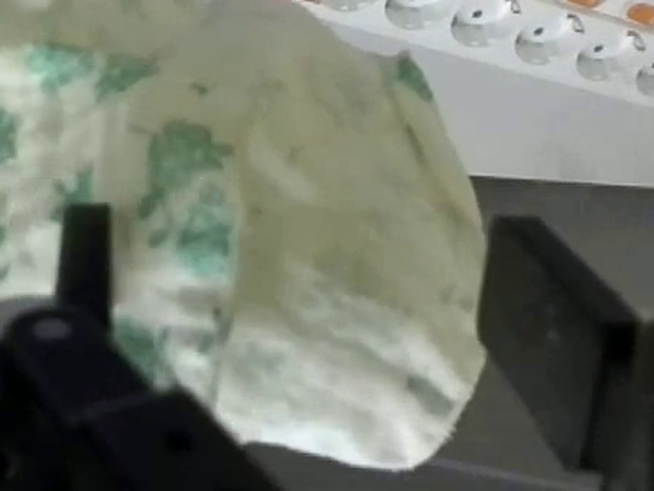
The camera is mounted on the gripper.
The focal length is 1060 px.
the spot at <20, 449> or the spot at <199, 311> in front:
the spot at <20, 449>
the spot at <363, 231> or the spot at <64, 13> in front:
the spot at <64, 13>
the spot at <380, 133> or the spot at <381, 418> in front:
the spot at <381, 418>
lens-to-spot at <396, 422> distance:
20.6 cm
